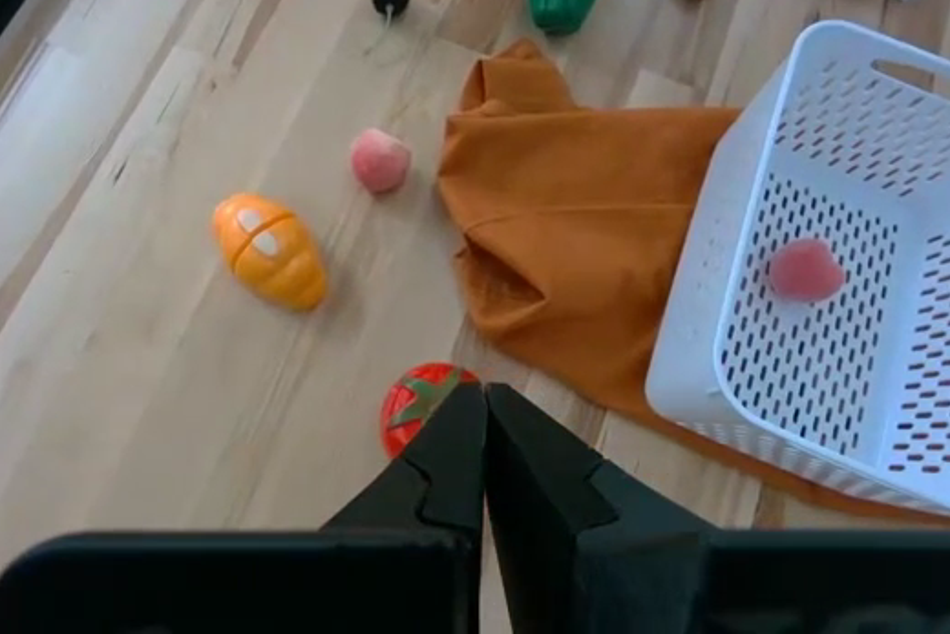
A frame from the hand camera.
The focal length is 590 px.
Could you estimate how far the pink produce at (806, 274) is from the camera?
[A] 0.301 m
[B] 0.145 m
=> [A] 0.301 m
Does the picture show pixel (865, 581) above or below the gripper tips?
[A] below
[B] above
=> [A] below
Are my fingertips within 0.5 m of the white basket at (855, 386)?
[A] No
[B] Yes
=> [B] Yes
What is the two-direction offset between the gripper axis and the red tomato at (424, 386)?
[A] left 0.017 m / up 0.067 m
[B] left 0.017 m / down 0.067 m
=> [B] left 0.017 m / down 0.067 m
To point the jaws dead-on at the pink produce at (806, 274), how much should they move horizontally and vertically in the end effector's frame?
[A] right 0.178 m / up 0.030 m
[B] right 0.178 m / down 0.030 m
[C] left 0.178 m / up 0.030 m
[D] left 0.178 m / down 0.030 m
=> [B] right 0.178 m / down 0.030 m
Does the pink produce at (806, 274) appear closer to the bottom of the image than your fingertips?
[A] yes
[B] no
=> [B] no
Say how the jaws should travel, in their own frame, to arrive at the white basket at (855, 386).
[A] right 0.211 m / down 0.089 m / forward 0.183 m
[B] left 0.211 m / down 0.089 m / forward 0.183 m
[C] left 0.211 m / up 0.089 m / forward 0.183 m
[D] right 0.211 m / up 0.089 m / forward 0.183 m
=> [A] right 0.211 m / down 0.089 m / forward 0.183 m
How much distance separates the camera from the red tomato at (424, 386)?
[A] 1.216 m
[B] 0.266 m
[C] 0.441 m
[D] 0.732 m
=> [B] 0.266 m
